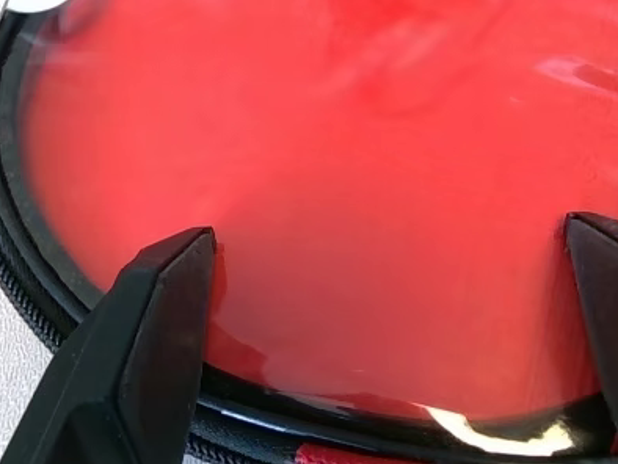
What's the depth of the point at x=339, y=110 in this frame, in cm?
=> About 14.6 cm
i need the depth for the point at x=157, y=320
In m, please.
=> About 0.092 m
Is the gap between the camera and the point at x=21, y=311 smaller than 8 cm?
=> No
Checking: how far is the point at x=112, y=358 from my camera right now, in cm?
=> About 8.2 cm
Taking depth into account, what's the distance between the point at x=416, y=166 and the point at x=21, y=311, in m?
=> About 0.088 m
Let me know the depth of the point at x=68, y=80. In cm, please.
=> About 15.6 cm
